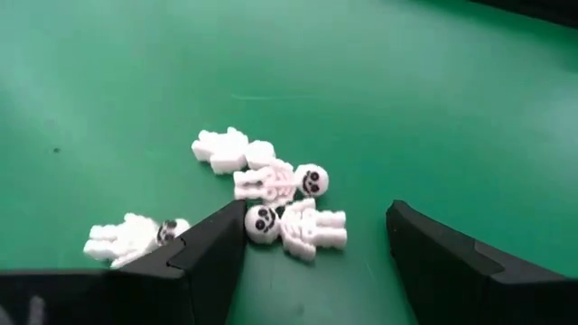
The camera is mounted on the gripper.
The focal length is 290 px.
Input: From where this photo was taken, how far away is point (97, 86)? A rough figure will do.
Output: 0.17 m
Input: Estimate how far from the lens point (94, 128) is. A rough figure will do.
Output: 0.15 m
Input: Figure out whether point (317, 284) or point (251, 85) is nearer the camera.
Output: Point (317, 284)
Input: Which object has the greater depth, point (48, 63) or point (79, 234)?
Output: Point (48, 63)
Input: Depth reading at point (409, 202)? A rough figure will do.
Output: 0.12 m
